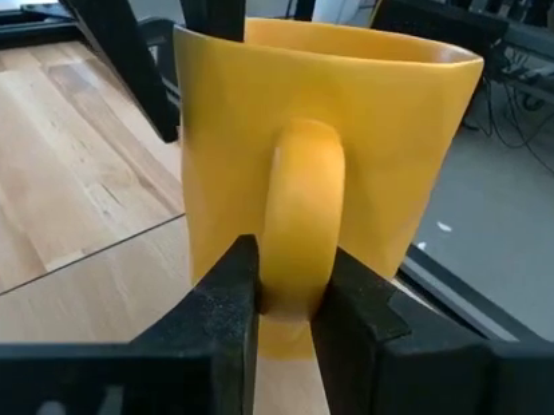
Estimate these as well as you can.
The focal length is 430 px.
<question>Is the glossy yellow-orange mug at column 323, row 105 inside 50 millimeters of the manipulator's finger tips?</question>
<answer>Yes</answer>
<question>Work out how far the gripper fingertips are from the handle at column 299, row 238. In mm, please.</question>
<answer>29</answer>
